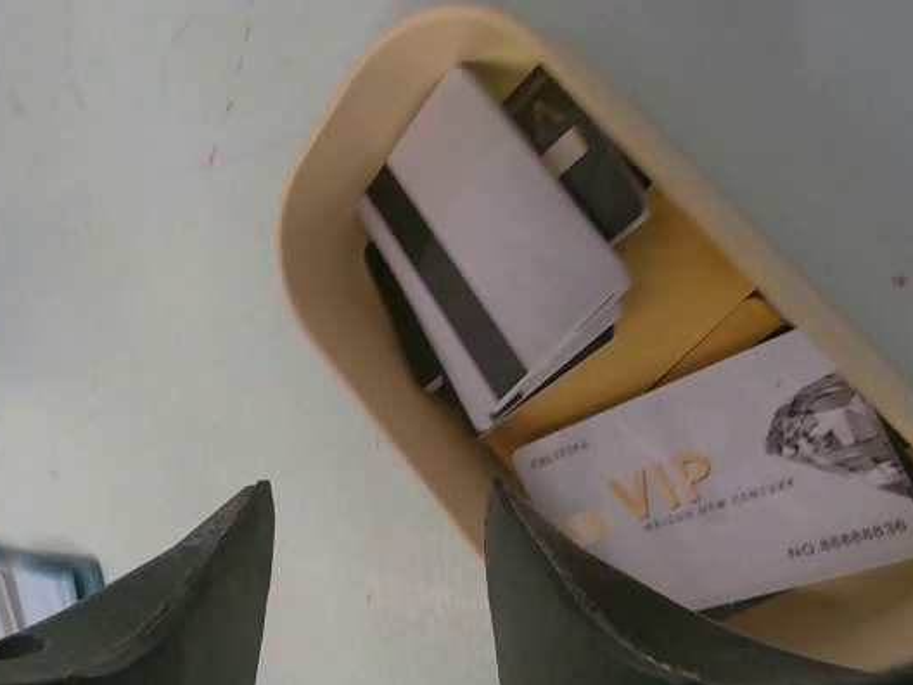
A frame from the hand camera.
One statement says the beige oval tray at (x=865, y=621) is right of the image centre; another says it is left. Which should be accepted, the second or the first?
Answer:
the first
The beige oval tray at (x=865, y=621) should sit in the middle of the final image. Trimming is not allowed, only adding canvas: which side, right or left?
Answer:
right
